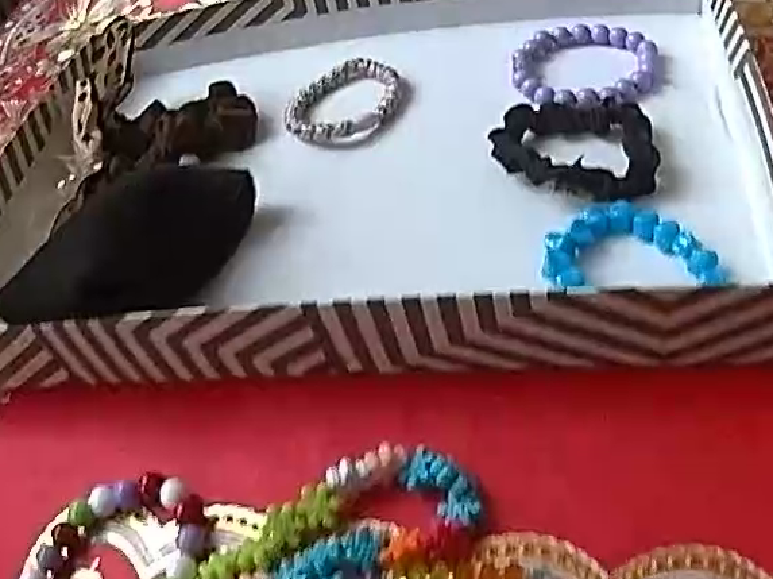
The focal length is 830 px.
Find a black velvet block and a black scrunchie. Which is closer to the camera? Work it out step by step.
Black velvet block: at (149, 239), depth: about 27.6 cm
Black scrunchie: at (621, 123), depth: about 30.8 cm
Comparison: 27.6 < 30.8
Answer: black velvet block
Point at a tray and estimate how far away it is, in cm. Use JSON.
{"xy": [395, 251], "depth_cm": 29.9}
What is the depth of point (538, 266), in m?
0.281
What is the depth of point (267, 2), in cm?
38.8
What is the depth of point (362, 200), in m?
0.321
